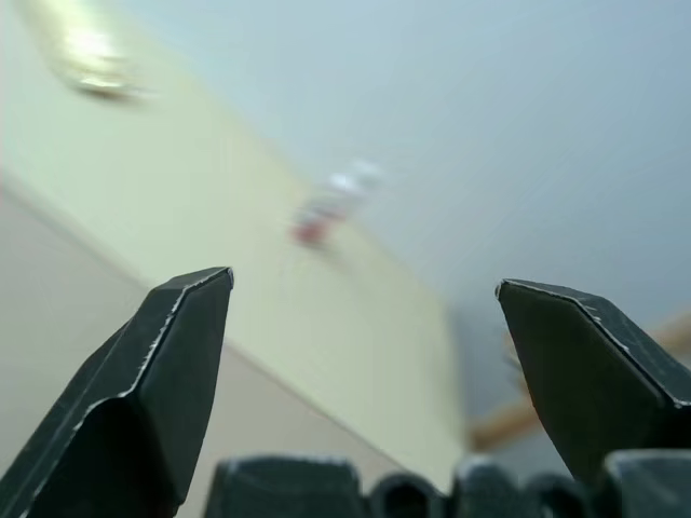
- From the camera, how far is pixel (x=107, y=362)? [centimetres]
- I'd estimate 6.1cm.
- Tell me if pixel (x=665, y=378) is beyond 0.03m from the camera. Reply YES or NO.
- YES
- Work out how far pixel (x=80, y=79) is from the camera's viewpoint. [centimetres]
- I'd estimate 43.7cm.
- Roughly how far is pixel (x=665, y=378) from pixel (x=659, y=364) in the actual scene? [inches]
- About 0.1in apart.
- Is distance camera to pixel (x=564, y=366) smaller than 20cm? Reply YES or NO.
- YES
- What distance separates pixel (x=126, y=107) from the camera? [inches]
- Approximately 19.6in.
